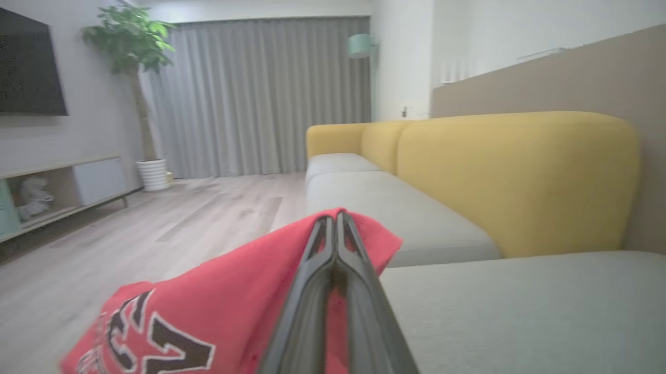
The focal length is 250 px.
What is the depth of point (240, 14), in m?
3.273
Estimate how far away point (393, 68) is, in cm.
261.2
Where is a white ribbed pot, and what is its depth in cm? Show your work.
Location: (151, 168)
Opposite edges: (141, 177), (166, 173)
Apparent size = sqrt((166 - 141)**2 + (177 - 173)**2) = 25 px
Physical size ~ 28.6 cm
Depth = focal length * physical size / apparent size = 250 * 28.6 / 25 = 286.0 cm
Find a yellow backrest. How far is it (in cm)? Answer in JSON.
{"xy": [533, 172], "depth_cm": 64.6}
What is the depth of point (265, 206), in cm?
227.0
